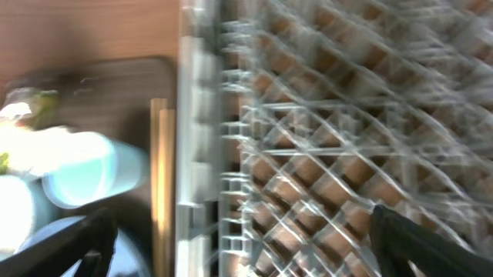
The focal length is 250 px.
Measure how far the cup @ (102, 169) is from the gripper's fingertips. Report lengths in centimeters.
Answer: 23.4
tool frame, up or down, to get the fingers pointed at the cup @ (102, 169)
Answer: down
